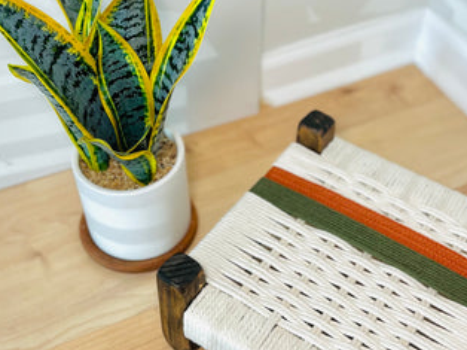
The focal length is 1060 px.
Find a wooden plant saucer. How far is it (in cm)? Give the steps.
Position in the image: (136, 264)
Edge pixels: (89, 255), (191, 243)
Span in the image = sqrt((191 - 89)^2 + (255 - 243)^2) = 103 px
Physical span: about 12.0 cm
Distance = focal length * physical span / span in the image = 1060 * 12.0 / 103 = 123.5 cm
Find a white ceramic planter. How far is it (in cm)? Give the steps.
Position in the image: (137, 213)
Edge pixels: (87, 222), (189, 203)
Span in the image = sqrt((189 - 87)^2 + (222 - 203)^2) = 104 px
Physical span: about 11.7 cm
Distance = focal length * physical span / span in the image = 1060 * 11.7 / 104 = 119.2 cm
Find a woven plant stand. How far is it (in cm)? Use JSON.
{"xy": [357, 294], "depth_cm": 110.6}
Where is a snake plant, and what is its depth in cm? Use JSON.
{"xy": [98, 55], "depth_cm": 109.0}
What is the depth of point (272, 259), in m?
1.13
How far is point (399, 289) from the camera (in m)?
1.11
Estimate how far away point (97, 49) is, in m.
1.10
